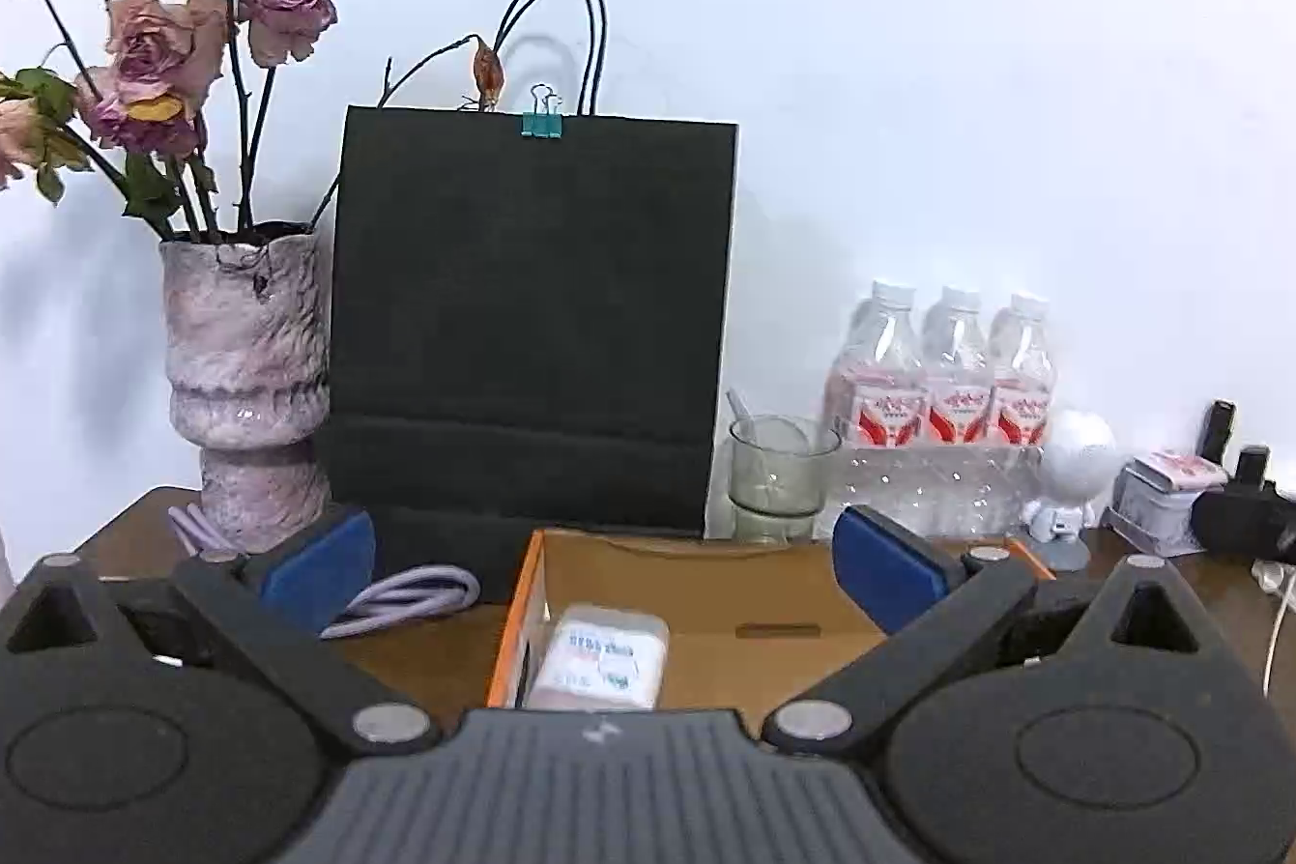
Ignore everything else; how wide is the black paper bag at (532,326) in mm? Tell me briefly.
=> About 248 mm across.
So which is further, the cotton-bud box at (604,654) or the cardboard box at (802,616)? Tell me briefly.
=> That would be the cardboard box.
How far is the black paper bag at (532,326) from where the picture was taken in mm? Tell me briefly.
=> It's 444 mm away.
